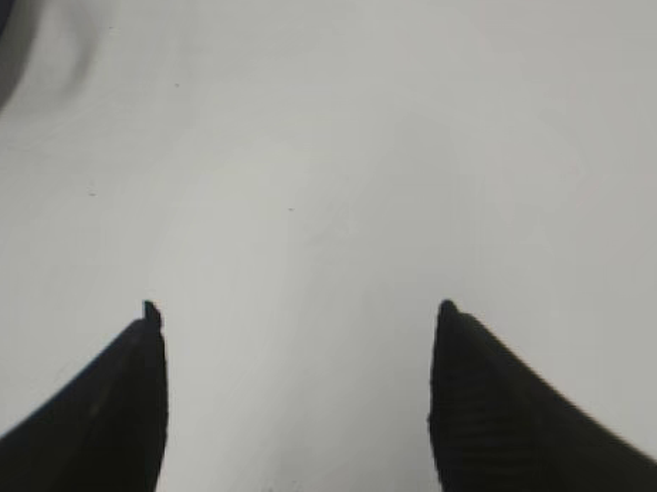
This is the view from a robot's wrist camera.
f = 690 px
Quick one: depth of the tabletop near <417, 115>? approximately 44.7 cm
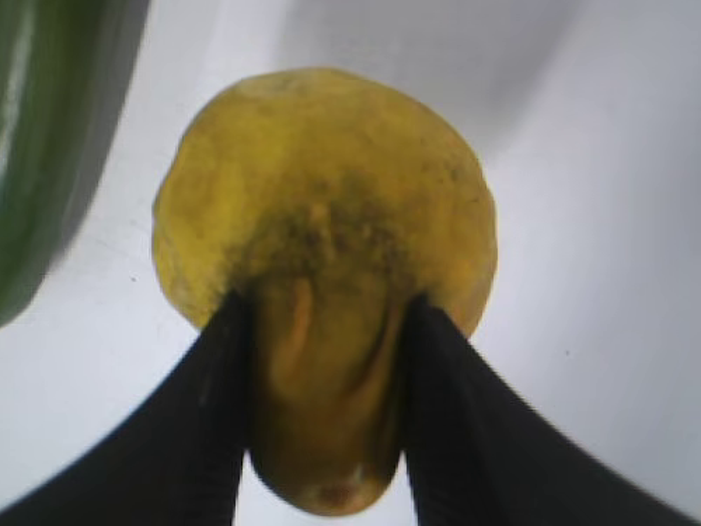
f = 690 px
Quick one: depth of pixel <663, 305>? approximately 22.1 cm
